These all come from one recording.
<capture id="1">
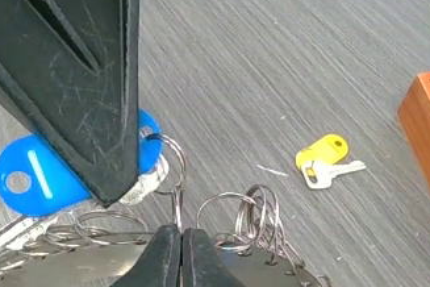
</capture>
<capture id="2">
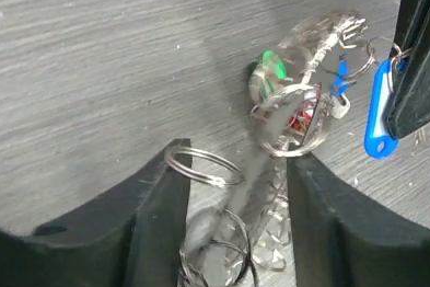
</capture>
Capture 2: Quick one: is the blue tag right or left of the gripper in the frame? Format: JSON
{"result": "right"}
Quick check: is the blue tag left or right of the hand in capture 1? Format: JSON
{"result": "left"}
